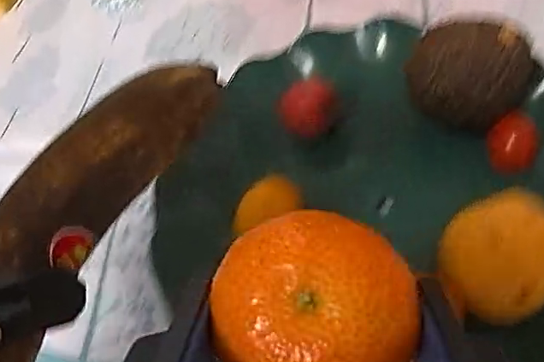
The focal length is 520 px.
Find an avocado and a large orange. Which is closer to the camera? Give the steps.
Avocado: at (471, 73), depth ≈ 24.2 cm
Large orange: at (314, 297), depth ≈ 9.6 cm
Depths: 9.6 < 24.2
Answer: large orange
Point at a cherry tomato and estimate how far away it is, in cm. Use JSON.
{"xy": [514, 139], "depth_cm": 25.2}
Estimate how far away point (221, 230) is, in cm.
27.0
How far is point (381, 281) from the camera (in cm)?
10.0
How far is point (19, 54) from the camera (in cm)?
42.8
